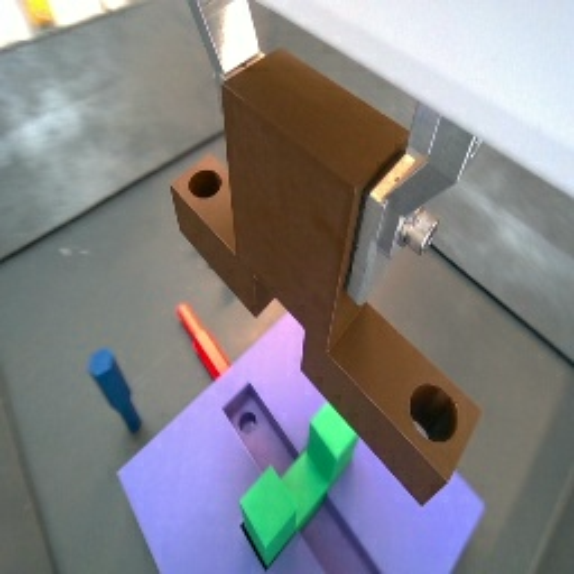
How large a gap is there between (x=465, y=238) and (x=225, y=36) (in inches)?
17.86

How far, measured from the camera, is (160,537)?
0.286 metres

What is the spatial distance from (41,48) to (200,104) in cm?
24.6

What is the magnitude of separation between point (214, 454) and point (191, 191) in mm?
183

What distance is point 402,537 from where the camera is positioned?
0.288m

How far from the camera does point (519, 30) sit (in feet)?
0.194

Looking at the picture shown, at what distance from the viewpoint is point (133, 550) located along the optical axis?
32.8cm

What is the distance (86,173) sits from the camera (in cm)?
55.4

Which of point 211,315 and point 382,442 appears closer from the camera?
point 382,442

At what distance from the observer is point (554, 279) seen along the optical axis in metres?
0.437

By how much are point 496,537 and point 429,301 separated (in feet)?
0.713

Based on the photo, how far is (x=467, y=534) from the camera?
0.288m

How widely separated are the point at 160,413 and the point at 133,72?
17.38 inches

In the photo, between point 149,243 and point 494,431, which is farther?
point 149,243

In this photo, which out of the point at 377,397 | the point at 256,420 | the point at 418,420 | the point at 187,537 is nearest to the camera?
the point at 377,397

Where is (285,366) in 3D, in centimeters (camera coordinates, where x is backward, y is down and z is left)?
(-36.6, 6.0, -0.6)

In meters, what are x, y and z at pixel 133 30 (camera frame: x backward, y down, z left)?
(-0.590, -0.330, 0.249)

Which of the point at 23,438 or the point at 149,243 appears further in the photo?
the point at 149,243

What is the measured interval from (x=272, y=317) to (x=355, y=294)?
12.68 inches

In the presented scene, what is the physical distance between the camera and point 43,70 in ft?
1.738

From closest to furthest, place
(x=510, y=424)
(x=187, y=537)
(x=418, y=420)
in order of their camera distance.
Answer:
(x=418, y=420)
(x=187, y=537)
(x=510, y=424)

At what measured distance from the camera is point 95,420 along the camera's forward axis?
1.285 feet

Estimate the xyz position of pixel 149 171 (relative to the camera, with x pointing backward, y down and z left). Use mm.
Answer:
(-599, -152, 224)
